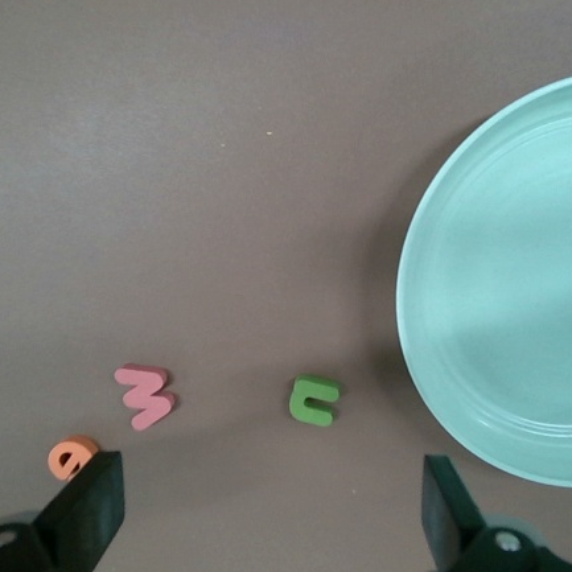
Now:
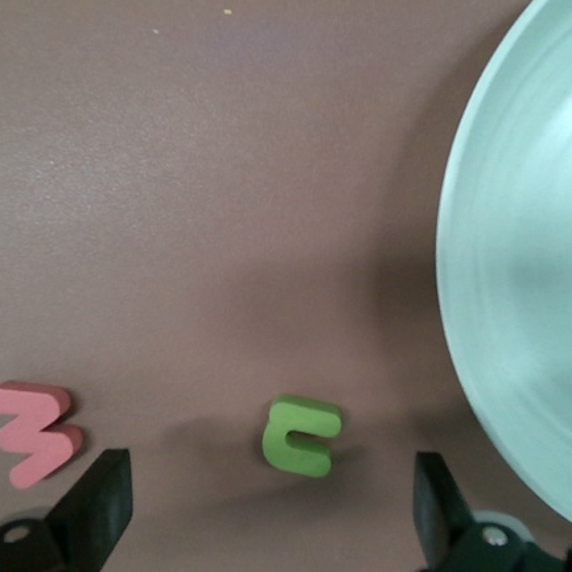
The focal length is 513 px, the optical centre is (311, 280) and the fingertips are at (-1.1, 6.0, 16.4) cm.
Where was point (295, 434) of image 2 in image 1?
[310, 399]
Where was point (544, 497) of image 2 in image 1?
[452, 433]
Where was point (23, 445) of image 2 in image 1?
[139, 404]
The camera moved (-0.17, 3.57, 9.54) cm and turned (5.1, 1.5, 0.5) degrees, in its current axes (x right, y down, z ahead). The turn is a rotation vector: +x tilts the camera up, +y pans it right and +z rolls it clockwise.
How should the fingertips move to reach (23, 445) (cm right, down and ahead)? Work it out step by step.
Same point in image 1: (139, 404)
Lens distortion: small
Corrected for the turn = (139, 404) rotated by (-5.1, -1.5, -0.5) degrees = (120, 457)
Shift in x = 120 - 23 = 97 px
Pixels from centre = 120 - 311 = -191 px
Depth = (focal length × move right - pixels from centre × move ahead) / shift = (513 × (-0.17) - (-191) × 9.54) / 97 = (-87.21 - (-1822.14)) / 97 = 1734.93 / 97 = 17.9 cm
Right of the camera = (x - centre x) × depth / focal length = (23 - 311) × 17.9 / 513 = -10.0 cm
Down from the camera = (y - centre y) × depth / focal length = (445 - 280) × 17.9 / 513 = 5.8 cm
From the fingertips = (right, down, depth) - fingertips = (-10.0, 5.8, 17.9) - (-1.1, 6.0, 16.4) = (-8.9, -0.2, 1.5) cm
Is that point where the fingertips would close? no
